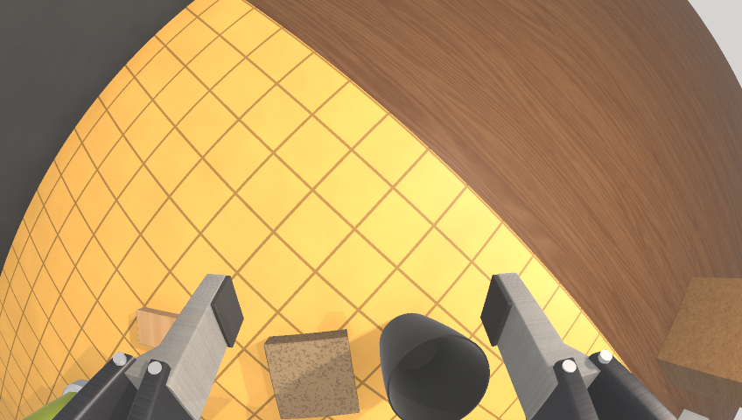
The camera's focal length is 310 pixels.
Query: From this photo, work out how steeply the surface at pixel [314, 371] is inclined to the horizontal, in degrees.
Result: Around 0 deg
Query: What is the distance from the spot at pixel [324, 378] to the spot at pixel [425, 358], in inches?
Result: Around 3.3 inches
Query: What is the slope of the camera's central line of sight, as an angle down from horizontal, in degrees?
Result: Around 82 deg
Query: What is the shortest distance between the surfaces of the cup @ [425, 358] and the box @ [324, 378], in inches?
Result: Around 0.8 inches
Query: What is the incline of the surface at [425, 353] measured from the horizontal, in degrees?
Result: Around 0 deg
